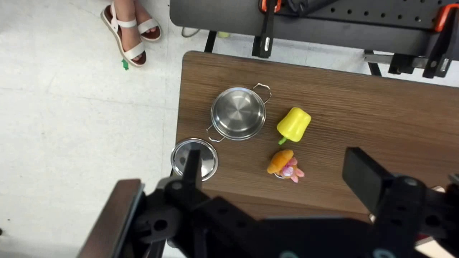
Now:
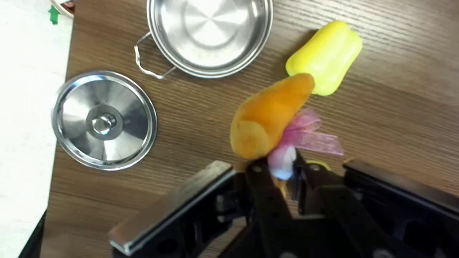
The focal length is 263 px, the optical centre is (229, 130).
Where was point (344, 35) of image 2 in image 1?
[300, 114]
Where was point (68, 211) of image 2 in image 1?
hidden
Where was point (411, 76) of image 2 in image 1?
[346, 121]
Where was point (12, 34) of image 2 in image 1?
[98, 79]
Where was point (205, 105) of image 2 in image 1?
[240, 147]
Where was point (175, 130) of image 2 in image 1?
[227, 160]
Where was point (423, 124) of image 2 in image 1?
[358, 145]
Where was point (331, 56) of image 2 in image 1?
[294, 126]
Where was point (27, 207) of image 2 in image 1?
hidden
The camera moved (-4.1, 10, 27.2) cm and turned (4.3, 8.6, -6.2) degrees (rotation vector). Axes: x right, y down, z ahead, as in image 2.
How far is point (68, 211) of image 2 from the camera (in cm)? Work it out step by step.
Same point in image 1: hidden, so can't triangulate
Depth: about 28.9 cm
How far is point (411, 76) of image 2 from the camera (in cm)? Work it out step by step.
Same point in image 1: (346, 121)
Lens distortion: small
With the camera's turn undone = (346, 121) rotated by (-4.3, -8.6, 6.2) degrees = (301, 151)
Disparity in x = 301 - 411 = -110 px
Pixels from centre = 301 - 229 = 72 px
Depth = (focal length * move right - pixels from centre * move ahead) / disparity = (263 * (-4.1) - 72 * 27.2) / (-110) = (-1078.3 - 1958.4) / (-110) = -3036.7 / (-110) = 27.6 cm
